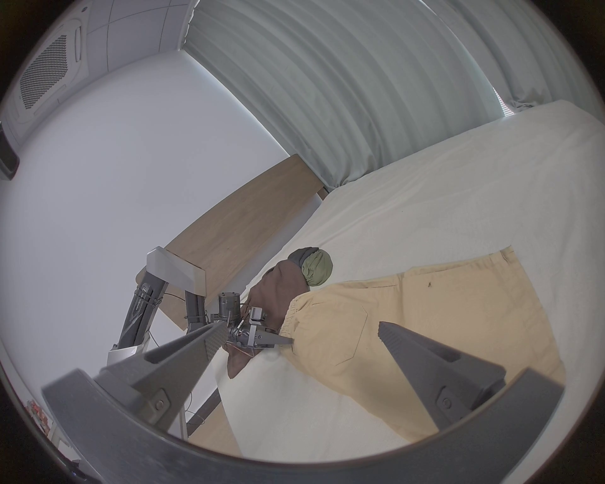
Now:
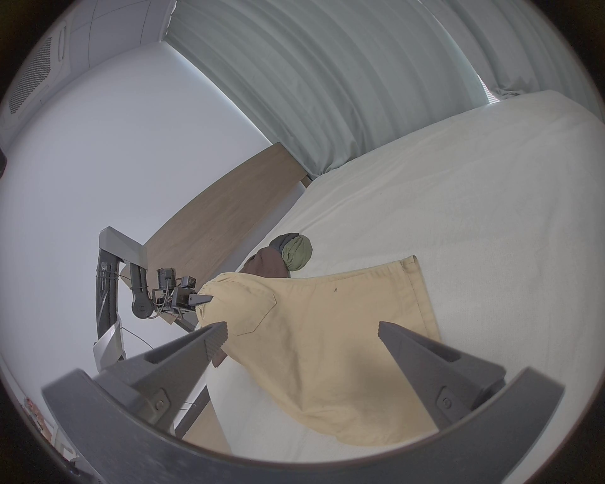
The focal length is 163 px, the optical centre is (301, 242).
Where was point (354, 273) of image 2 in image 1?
[378, 293]
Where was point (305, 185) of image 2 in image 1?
[322, 197]
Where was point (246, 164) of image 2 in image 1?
[264, 175]
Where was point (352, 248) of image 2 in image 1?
[375, 267]
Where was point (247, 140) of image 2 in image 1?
[265, 151]
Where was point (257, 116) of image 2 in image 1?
[276, 128]
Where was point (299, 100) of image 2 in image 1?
[317, 112]
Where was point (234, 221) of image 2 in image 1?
[251, 231]
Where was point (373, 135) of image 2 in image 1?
[391, 148]
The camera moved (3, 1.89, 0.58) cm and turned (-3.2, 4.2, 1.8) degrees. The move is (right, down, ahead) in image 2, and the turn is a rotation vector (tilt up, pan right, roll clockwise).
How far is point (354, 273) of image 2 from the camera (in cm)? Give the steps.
Same point in image 1: (378, 293)
Lens distortion: too large to triangulate
Estimated depth ≈ 31.6 cm
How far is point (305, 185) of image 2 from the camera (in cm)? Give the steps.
Same point in image 1: (322, 197)
Lens distortion: small
Without the rotation = (322, 197) rotated by (3.2, -4.2, -1.8) degrees = (309, 187)
Disparity in x = 309 − 305 = 4 px, too small to triangulate
Estimated depth ≈ 141.3 cm
